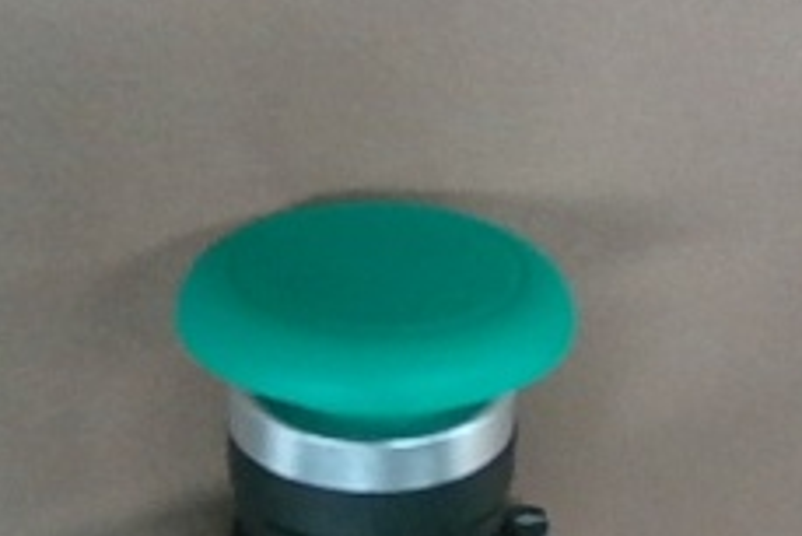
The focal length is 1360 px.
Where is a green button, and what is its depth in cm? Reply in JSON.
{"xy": [372, 317], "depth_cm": 12.6}
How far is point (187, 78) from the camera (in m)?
0.141
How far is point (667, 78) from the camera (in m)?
0.148
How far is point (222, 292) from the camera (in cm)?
12.8
